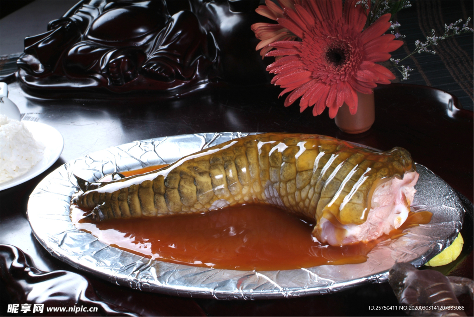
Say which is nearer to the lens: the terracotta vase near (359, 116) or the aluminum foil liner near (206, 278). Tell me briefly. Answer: The aluminum foil liner is nearer.
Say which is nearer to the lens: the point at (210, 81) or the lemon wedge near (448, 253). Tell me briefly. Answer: The lemon wedge near (448, 253) is nearer.
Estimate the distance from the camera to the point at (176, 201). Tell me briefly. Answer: The point at (176, 201) sits about 540 mm away.
